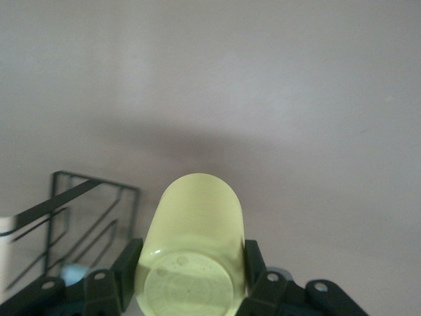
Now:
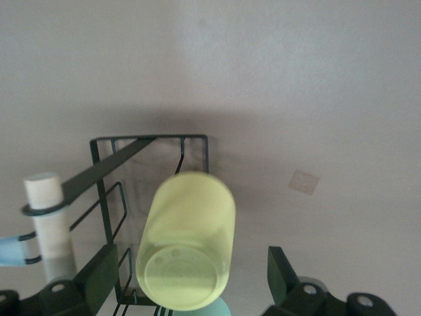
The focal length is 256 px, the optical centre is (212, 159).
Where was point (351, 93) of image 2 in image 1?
[228, 167]
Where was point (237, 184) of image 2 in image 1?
hidden
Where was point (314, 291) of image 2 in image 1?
on the gripper
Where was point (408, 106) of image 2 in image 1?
[266, 183]
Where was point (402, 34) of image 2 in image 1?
[261, 135]
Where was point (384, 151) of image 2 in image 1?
[250, 211]
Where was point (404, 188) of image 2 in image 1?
[264, 241]
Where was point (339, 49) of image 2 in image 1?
[220, 137]
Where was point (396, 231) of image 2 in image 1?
hidden
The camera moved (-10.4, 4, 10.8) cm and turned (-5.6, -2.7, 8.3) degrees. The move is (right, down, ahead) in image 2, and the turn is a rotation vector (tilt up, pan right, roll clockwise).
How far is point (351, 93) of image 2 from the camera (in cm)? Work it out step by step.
Match in image 1: (228, 167)
Lens distortion: small
Without the rotation = (228, 167) rotated by (5.6, 2.7, -8.3) degrees = (239, 139)
Shift in x = 239 - 351 = -112 px
Pixels from centre = 239 - 212 = 27 px
Depth = (focal length × move right - pixels from centre × move ahead) / shift = (256 × (-10.4) - 27 × 10.8) / (-112) = (-2662.4 - 291.6) / (-112) = -2954 / (-112) = 26.4 cm
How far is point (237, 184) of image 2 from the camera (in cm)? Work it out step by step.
Match in image 1: hidden, so can't triangulate
Depth ≈ 29.5 cm
